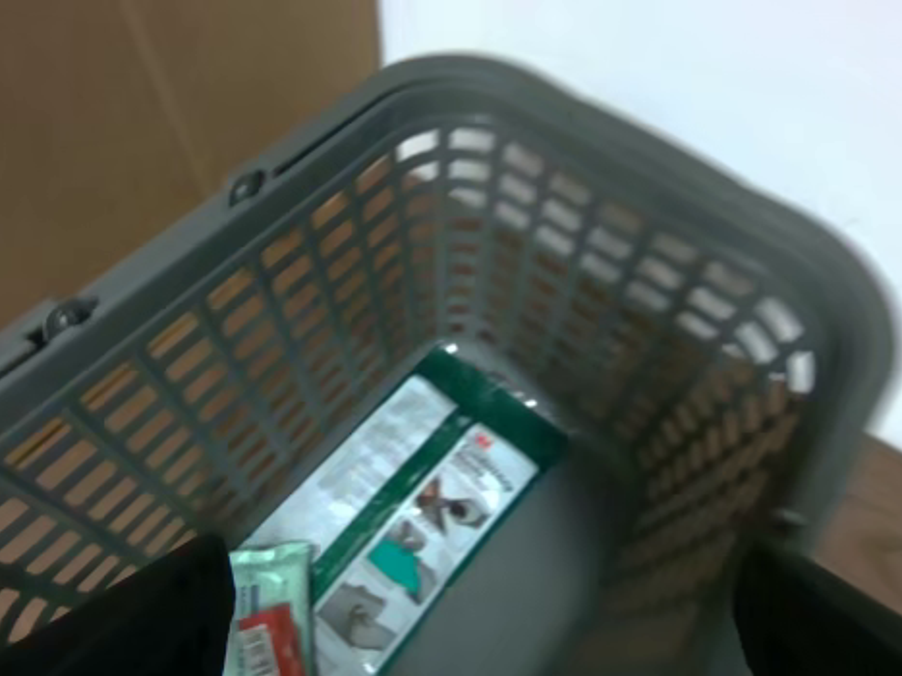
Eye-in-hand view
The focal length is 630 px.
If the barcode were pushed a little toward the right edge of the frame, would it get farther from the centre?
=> no
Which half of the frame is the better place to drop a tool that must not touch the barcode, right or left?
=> right
